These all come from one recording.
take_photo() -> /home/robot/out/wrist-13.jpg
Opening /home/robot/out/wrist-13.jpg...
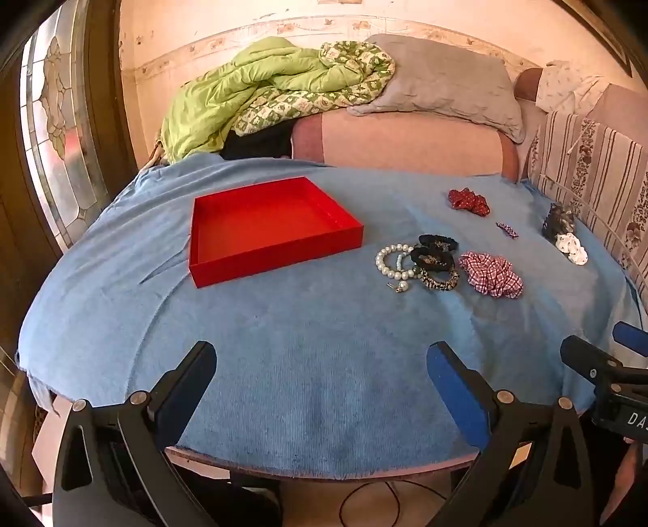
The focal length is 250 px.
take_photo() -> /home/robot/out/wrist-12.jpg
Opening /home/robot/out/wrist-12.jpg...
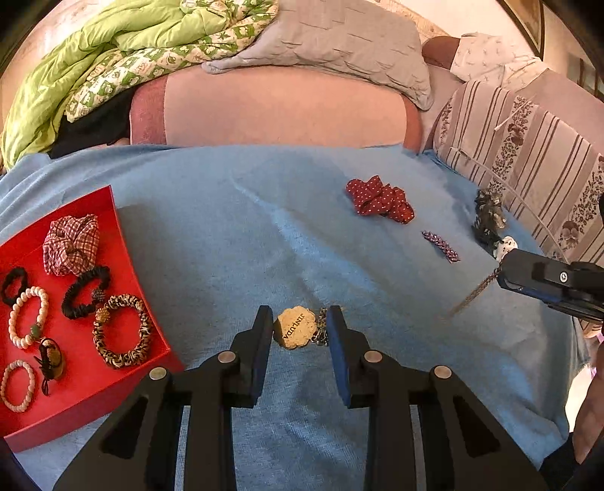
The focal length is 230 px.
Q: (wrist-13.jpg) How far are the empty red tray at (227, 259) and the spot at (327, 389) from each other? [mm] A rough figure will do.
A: 185
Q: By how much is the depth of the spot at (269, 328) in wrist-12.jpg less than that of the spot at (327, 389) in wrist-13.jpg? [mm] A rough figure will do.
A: 90
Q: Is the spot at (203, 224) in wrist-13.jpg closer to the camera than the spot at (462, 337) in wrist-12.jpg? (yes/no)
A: No
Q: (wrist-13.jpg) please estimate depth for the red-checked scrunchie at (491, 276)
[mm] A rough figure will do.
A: 259
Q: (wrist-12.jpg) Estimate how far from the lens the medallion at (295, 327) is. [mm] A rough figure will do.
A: 128
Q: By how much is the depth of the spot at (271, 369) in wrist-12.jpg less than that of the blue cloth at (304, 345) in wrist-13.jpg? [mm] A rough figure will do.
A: 85
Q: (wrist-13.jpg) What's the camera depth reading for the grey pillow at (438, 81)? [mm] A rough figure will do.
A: 571
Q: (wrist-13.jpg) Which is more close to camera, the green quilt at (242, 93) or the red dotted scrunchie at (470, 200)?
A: red dotted scrunchie
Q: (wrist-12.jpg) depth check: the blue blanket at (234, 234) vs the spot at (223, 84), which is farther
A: spot at (223, 84)
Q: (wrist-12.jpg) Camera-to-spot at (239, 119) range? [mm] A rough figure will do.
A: 426
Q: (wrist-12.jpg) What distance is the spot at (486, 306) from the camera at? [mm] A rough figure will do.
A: 212
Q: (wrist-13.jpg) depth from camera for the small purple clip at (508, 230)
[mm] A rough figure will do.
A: 391
